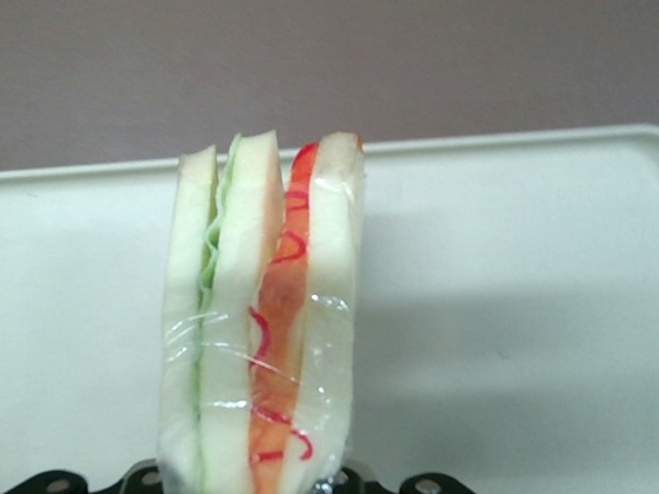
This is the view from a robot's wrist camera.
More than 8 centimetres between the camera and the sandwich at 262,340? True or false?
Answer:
true
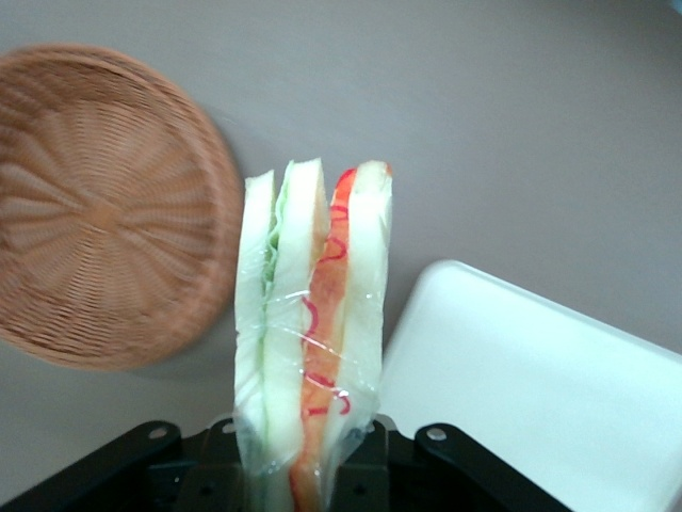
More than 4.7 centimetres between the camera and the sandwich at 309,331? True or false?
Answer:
true
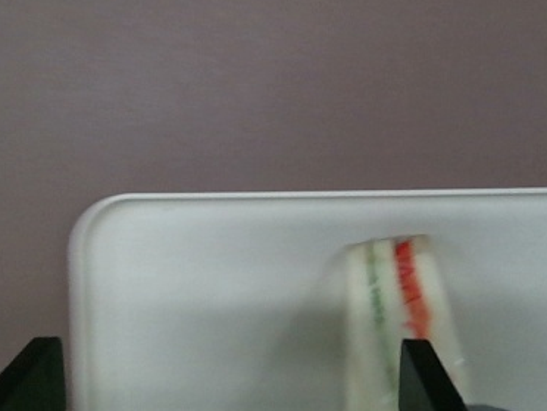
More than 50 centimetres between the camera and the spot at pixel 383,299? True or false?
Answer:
false
